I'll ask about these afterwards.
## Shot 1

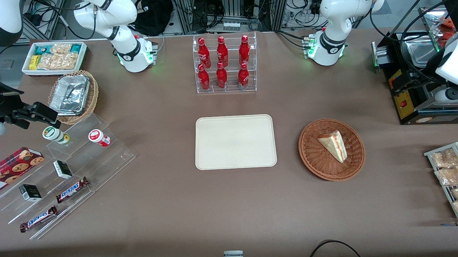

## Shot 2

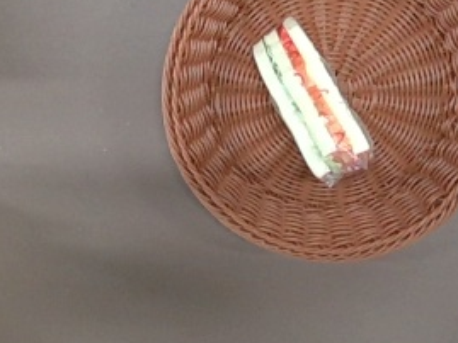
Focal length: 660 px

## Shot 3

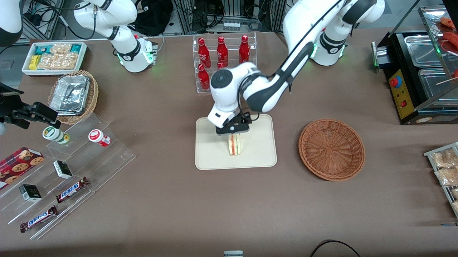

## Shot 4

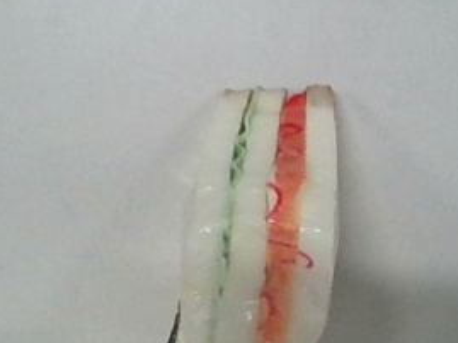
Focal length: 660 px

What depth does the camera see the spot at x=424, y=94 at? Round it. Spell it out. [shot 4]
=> Twenty-seven centimetres.
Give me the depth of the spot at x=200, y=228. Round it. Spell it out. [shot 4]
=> Twenty-two centimetres.
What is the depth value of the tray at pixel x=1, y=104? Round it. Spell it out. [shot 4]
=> Twenty-nine centimetres.
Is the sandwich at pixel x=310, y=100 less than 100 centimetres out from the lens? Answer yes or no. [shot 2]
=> Yes.
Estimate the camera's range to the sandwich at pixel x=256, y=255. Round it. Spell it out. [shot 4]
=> Twenty-one centimetres.
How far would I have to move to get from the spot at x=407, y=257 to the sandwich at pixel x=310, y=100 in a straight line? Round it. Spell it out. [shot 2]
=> Twenty-two centimetres.
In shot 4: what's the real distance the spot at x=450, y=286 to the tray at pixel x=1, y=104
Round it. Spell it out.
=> Twenty-one centimetres.
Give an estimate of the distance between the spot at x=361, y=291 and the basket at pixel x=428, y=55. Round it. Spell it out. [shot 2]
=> Twenty-four centimetres.
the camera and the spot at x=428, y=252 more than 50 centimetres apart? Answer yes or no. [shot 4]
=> No.
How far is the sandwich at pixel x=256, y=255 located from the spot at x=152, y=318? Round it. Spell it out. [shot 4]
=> Nine centimetres.
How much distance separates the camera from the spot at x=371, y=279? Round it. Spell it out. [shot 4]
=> Twenty-eight centimetres.
